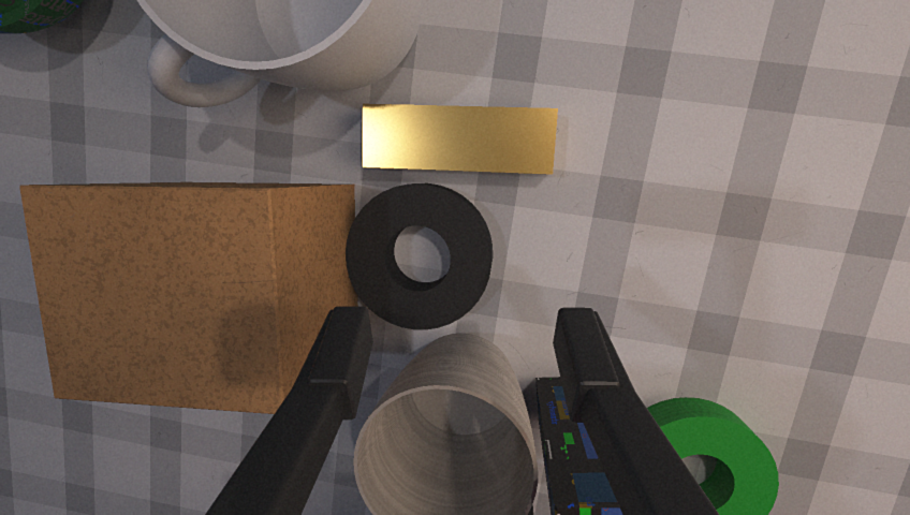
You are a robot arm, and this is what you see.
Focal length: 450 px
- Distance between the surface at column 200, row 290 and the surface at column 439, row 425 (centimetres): 14.3 cm
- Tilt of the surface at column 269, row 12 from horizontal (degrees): 0 deg
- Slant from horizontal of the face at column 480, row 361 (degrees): 85 deg
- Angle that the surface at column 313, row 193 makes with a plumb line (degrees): 0 deg
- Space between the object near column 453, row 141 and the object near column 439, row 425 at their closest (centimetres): 8.1 cm
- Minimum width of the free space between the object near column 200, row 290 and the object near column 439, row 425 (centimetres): 2.7 cm
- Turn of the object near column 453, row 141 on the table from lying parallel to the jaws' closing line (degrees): 2 deg
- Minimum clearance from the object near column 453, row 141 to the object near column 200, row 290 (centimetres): 1.3 cm
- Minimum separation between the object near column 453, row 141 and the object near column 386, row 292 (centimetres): 0.7 cm
